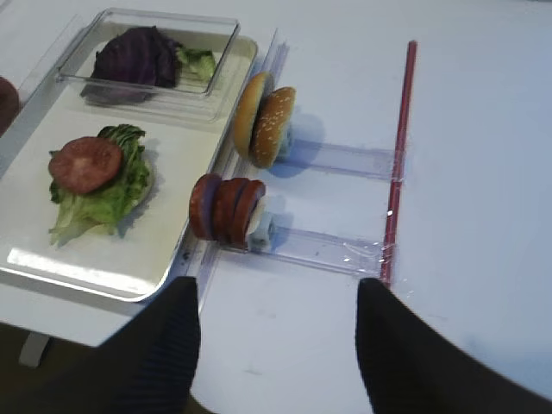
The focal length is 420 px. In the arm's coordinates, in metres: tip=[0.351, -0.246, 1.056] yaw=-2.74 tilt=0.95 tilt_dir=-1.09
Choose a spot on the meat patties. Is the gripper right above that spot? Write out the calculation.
Meat patties: at (227, 208)
Where the gripper would land: (311, 408)
Gap right in the picture ≈ -0.065 m
Gap up in the picture ≈ 0.149 m
Picture right, in the arm's axes = (cos(yaw), sin(yaw)) = (cos(-2.74), sin(-2.74)) = (-0.920, -0.391)
Picture up, in the arm's axes = (-sin(yaw), cos(yaw)) = (0.391, -0.920)
Move = gap right × picture right + gap up × picture up = -0.065 × (-0.920, -0.391) + 0.149 × (0.391, -0.920) = (0.118, -0.112) m
New position = tip + move = (0.351, -0.246) + (0.118, -0.112) = (0.469, -0.358) m
Length of the move = √(0.118² + (-0.112)²) = 0.163 m
Lined up (within 0.02 m)? 0.163 ≥ 0.02, so no
